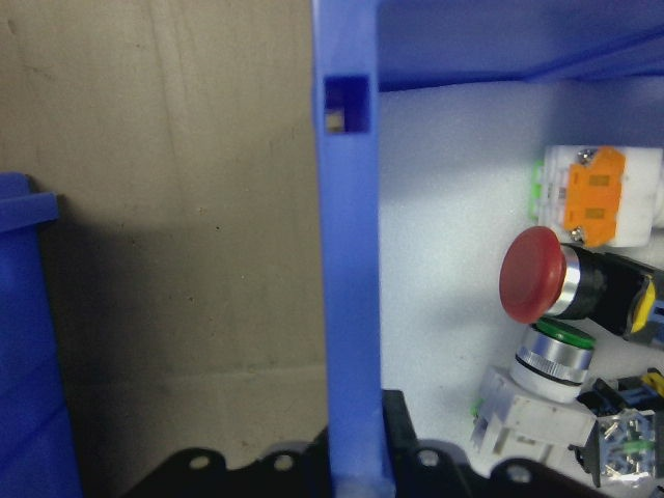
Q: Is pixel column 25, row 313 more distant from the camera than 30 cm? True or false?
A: false
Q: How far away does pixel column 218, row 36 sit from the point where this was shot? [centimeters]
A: approx. 22.7 cm
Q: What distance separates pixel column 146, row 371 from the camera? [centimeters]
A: approx. 26.0 cm
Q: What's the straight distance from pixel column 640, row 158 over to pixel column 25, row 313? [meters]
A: approx. 0.275 m
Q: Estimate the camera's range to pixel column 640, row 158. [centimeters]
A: approx. 17.5 cm
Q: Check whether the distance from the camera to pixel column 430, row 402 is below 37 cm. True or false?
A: true
